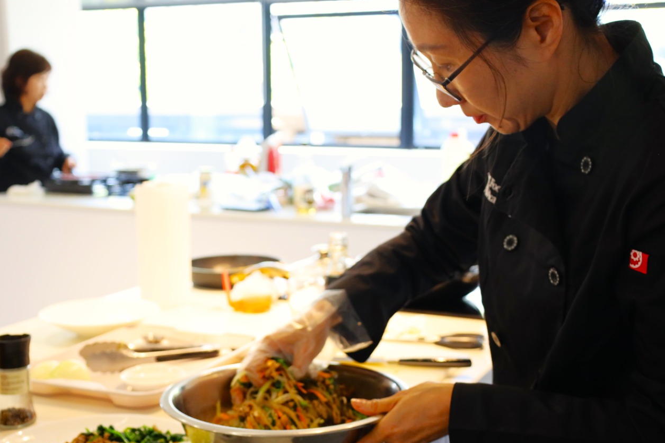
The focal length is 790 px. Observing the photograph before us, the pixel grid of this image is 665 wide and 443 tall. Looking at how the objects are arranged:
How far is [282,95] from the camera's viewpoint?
781cm

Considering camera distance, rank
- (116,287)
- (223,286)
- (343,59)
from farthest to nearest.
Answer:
(343,59), (116,287), (223,286)

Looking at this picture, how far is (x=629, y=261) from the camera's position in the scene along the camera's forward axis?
2.96ft

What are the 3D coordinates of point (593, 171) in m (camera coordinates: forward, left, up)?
(1.00, -0.33, 0.06)

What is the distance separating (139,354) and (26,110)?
12.2ft

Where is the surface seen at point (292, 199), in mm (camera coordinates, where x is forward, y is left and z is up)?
(4124, 207, 116)

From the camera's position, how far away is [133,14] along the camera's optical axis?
322 inches

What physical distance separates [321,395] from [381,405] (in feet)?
0.55

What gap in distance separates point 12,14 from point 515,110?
16.8 ft

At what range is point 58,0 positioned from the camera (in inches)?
227

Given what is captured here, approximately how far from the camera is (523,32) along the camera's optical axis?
96 cm

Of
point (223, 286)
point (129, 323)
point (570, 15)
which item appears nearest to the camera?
point (570, 15)

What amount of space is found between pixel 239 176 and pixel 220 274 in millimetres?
1999

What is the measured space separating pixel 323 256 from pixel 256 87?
606 centimetres

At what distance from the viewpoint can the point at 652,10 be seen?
15.1 feet

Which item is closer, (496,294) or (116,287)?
(496,294)

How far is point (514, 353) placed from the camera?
1121mm

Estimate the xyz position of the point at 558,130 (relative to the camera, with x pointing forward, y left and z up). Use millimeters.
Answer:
(1039, -297, 120)

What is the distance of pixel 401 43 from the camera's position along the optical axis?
728cm

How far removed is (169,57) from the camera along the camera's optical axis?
823 centimetres

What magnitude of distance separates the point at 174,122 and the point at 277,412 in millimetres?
7556

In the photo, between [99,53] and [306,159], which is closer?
[306,159]

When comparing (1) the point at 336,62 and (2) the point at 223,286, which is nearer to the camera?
(2) the point at 223,286
